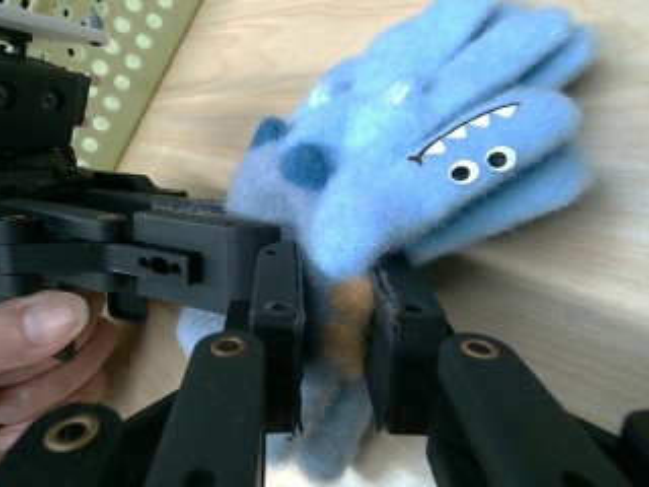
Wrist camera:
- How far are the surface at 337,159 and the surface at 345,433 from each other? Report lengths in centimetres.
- 5.8 centimeters
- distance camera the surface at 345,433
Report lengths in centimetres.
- 8.9 centimeters
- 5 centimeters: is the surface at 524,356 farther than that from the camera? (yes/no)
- yes
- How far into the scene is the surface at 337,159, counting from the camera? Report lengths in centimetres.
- 9.9 centimeters
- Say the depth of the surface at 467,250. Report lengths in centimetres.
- 11.7 centimeters
